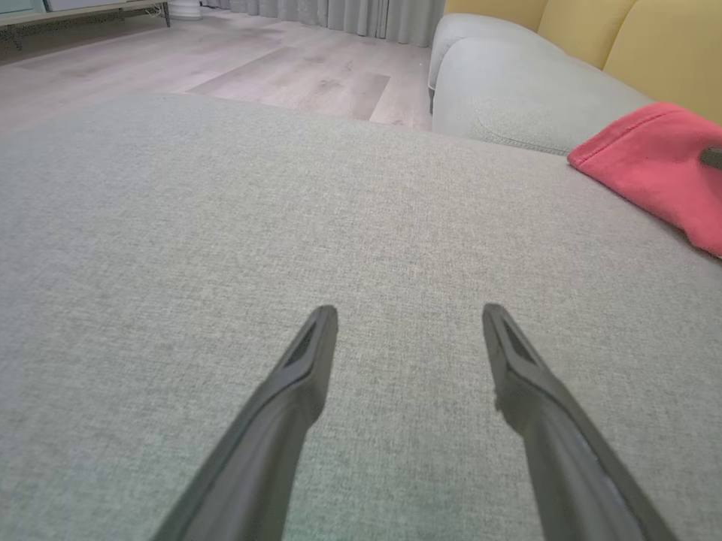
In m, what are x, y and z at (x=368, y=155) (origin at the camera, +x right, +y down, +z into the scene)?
(0.007, -0.092, 0.301)

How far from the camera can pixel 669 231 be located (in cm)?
24.2

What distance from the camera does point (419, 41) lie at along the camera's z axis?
10.394ft

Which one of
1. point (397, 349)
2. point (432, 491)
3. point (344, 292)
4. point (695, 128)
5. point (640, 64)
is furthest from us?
point (640, 64)

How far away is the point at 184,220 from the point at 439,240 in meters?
0.143

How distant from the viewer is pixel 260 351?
0.155 metres

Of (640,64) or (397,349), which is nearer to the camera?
(397,349)

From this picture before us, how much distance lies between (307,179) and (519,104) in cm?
51.4

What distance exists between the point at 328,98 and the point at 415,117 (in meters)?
0.397

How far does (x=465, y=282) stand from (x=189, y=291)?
5.23 inches

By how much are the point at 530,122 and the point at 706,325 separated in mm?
474

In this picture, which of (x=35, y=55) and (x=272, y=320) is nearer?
(x=272, y=320)

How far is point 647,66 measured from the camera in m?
1.032

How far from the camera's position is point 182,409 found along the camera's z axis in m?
0.137

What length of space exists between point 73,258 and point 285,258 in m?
0.099

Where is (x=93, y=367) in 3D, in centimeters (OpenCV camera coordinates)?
(-10.1, 3.7, 14.8)

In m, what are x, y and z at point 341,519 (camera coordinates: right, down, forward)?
(-0.007, 0.079, 0.114)

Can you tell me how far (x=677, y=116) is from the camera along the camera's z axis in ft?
0.814

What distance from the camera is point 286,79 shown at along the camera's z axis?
1.846 m

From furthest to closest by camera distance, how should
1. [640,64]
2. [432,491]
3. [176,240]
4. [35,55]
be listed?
[35,55] > [640,64] > [176,240] > [432,491]

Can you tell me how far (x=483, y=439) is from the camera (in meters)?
0.131

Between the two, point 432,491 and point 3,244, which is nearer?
point 432,491

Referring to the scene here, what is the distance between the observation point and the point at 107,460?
0.411ft
